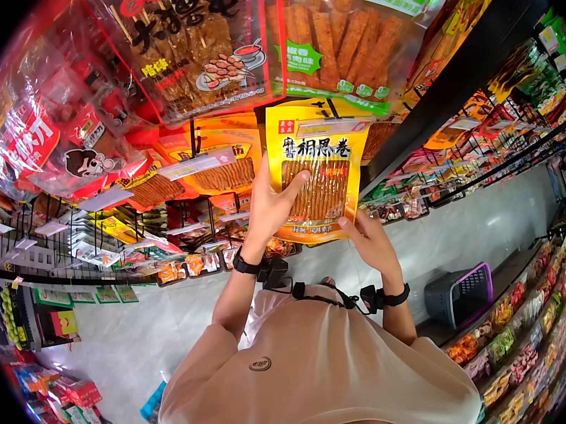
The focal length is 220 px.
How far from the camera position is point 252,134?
0.309 meters

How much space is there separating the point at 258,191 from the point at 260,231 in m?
0.066

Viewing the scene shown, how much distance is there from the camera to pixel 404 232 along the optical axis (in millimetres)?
1764

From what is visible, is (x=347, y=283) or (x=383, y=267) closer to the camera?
(x=383, y=267)

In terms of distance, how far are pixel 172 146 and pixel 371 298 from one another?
1.488 feet

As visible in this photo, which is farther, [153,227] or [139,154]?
[153,227]

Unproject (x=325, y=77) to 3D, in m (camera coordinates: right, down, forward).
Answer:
(0.044, -0.147, 0.200)

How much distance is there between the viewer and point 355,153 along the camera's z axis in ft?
1.164

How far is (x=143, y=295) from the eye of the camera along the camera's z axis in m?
1.520

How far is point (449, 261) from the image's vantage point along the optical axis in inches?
62.97

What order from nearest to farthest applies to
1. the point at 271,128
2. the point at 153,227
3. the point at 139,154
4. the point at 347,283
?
the point at 139,154 → the point at 271,128 → the point at 153,227 → the point at 347,283

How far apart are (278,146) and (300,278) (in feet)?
5.222

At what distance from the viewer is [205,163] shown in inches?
10.36

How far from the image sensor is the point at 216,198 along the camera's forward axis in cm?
58.4

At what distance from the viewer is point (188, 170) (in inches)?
10.60

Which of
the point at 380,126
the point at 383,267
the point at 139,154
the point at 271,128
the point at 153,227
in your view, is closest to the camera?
the point at 139,154

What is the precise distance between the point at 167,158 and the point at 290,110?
0.222m

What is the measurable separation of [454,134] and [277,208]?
63.6 centimetres

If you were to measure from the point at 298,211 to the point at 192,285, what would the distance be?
1448 millimetres

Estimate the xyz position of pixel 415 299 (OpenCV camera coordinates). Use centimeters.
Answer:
(112.1, 75.4, 150.3)

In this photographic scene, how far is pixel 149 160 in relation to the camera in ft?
0.739

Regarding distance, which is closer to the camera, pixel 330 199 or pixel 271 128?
pixel 271 128

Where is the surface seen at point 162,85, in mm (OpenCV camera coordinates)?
(-124, -128, 168)
